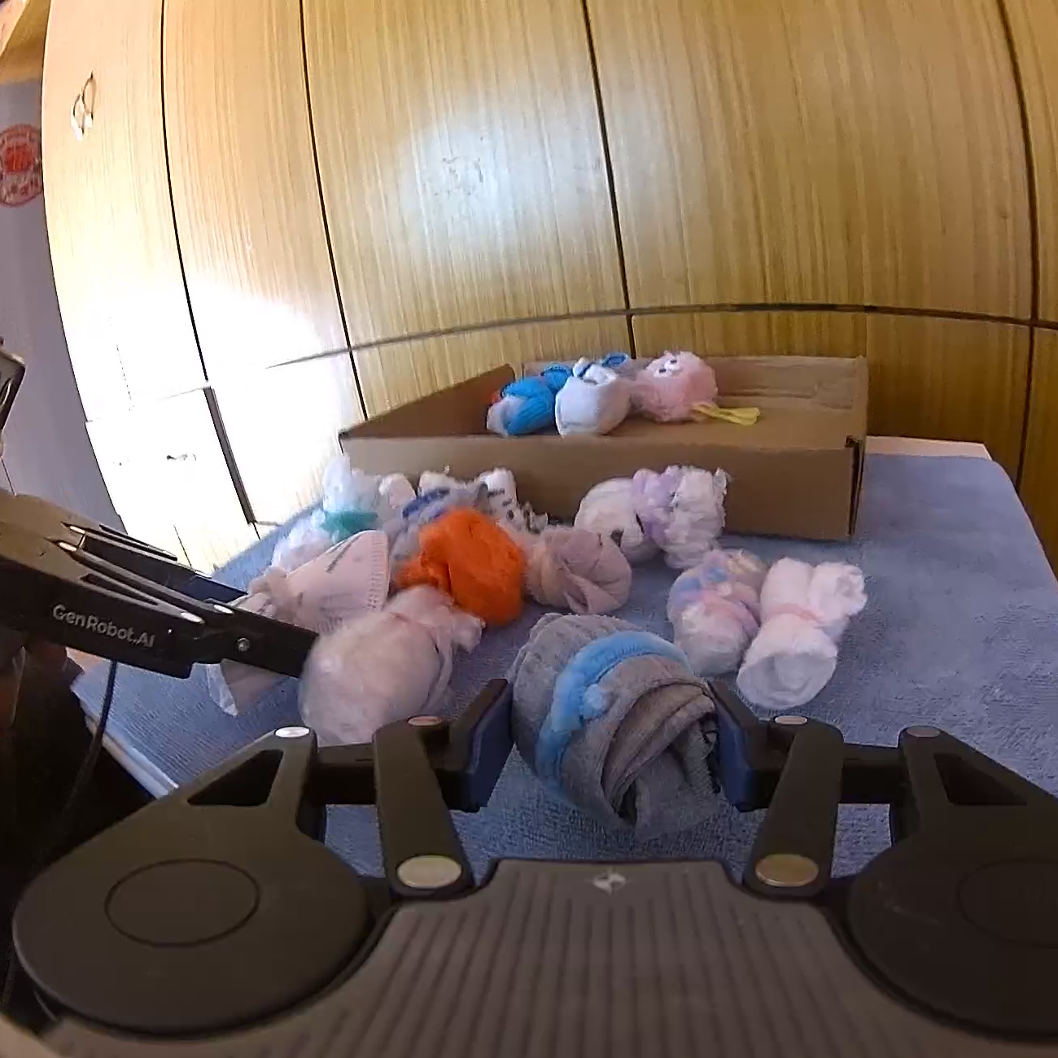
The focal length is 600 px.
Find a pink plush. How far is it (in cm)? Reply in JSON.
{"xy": [671, 383], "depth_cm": 41.9}
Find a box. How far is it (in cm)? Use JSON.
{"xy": [797, 465], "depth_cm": 25.3}
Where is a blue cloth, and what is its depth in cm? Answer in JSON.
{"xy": [965, 640], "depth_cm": 19.7}
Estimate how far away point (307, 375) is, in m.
0.635
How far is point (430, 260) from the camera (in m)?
0.507
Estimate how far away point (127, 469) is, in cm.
93.6
